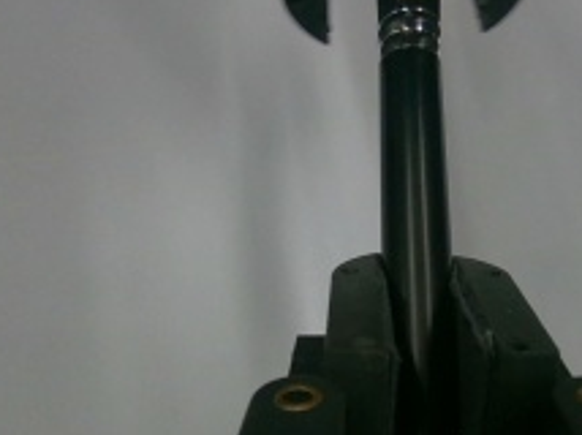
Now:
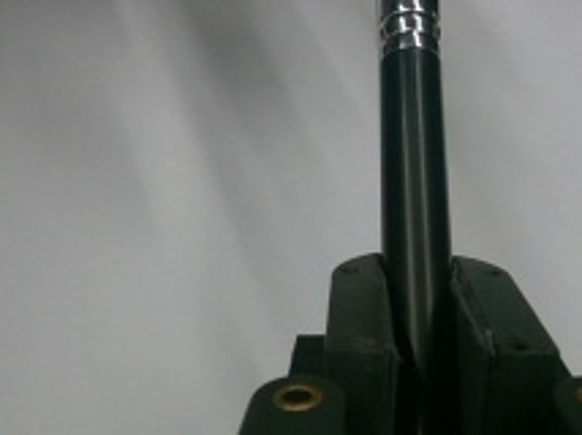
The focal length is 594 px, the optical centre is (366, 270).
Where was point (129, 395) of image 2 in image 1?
[160, 362]
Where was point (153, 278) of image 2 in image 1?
[205, 235]
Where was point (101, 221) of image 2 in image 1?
[159, 159]
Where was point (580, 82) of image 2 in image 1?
out of view
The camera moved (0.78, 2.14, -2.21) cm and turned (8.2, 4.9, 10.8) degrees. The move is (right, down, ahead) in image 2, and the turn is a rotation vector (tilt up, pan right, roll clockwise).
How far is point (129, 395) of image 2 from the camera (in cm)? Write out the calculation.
In image 1: (160, 362)
Lens distortion: small
Corrected for the turn = (160, 362) rotated by (-8.2, -4.9, -10.8) degrees = (123, 501)
Disparity in y = 501 - 395 = 106 px
Pixels from centre = 501 - 270 = 231 px
Depth = (focal length * move down - pixels from centre * move ahead) / disparity = (594 * 2.14 - 231 * (-2.21)) / 106 = (1271.16 - (-510.51)) / 106 = 1781.67 / 106 = 16.8 cm
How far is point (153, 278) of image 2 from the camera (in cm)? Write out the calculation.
In image 1: (205, 235)
Lens distortion: small
Corrected for the turn = (205, 235) rotated by (-8.2, -4.9, -10.8) degrees = (152, 357)
Disparity in y = 357 - 278 = 79 px
Pixels from centre = 357 - 270 = 87 px
Depth = (focal length * move down - pixels from centre * move ahead) / disparity = (594 * 2.14 - 87 * (-2.21)) / 79 = (1271.16 - (-192.27)) / 79 = 1463.43 / 79 = 18.5 cm
